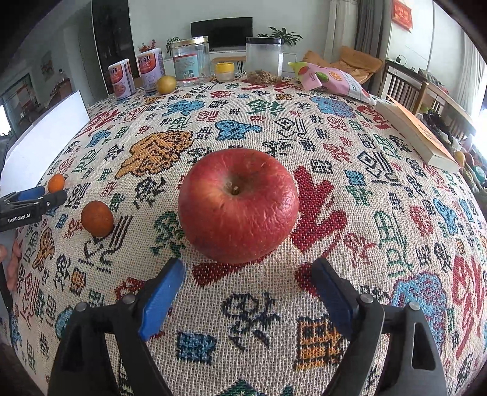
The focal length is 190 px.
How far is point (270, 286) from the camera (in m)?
0.112
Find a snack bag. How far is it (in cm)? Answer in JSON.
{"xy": [337, 81], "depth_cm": 30.7}
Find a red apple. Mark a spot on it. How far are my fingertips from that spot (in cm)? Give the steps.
Where the fingertips would meet: at (247, 261), depth ≈ 12.9 cm
Red apple: at (237, 205), depth ≈ 8.9 cm
Ahead = object depth - fingertip depth = 8.9 - 12.9 = -4.0 cm
Right of the fingertips ≈ -0.5 cm
Down from the fingertips ≈ -3.9 cm
Straight-line distance = √(ahead² + right² + down²) = √((-4.0)² + (-0.5)² + (-3.9)²) = 5.6 cm
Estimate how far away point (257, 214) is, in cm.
8.9
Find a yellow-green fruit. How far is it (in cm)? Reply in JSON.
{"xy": [166, 84], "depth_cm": 32.4}
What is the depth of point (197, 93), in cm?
32.9
